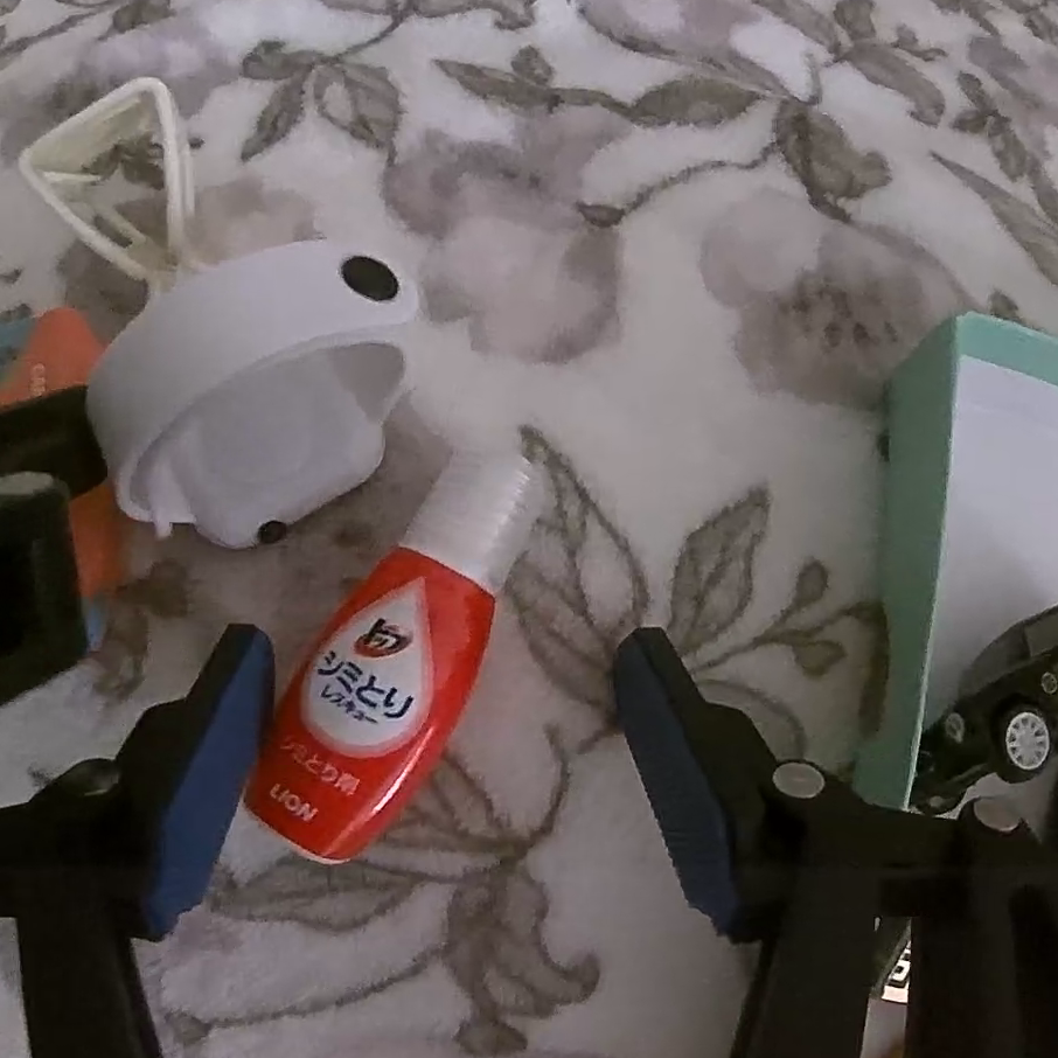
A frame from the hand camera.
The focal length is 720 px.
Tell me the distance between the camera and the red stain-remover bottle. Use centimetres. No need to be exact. 11 centimeters
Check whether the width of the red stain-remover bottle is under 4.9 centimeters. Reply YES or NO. YES
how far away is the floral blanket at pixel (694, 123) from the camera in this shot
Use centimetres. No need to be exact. 16 centimeters
